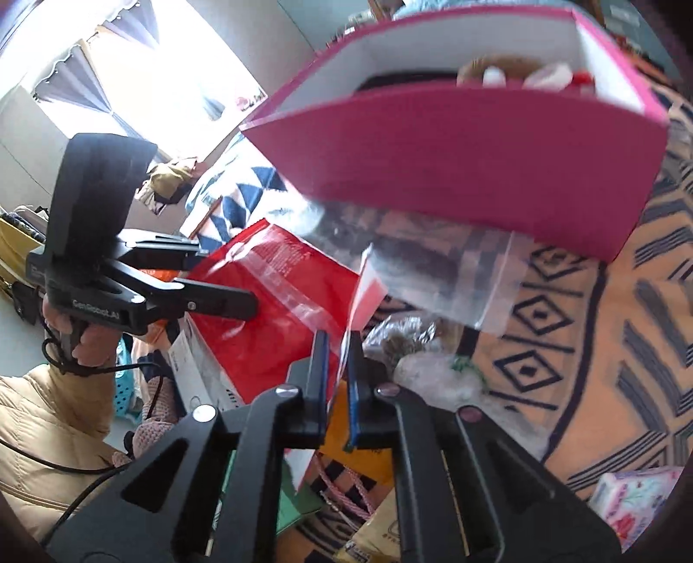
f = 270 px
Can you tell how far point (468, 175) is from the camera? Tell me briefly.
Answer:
Approximately 127 mm.
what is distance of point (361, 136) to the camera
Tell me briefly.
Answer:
Estimated at 145 mm.
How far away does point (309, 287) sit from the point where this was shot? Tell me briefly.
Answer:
Approximately 154 mm.
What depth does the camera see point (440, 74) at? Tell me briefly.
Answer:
237 mm.
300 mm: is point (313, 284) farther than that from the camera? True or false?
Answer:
false
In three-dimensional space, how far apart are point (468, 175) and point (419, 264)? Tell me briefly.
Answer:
roughly 69 mm
